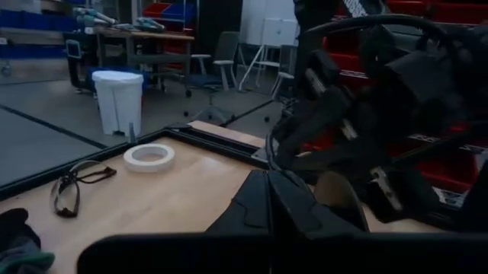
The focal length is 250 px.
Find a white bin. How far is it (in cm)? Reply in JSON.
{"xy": [117, 84], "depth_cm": 228.0}
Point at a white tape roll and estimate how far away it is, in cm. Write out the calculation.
Pixel: (138, 166)
Edge pixels: (124, 158), (173, 158)
Span in pixels = 173 − 124 = 49 px
Actual span ≈ 10.5 cm
Distance from the camera = focal length × actual span / span in pixels = 250 × 10.5 / 49 = 53.6 cm
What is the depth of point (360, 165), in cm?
22.7
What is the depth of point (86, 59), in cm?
346.6
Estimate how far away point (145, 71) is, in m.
3.790
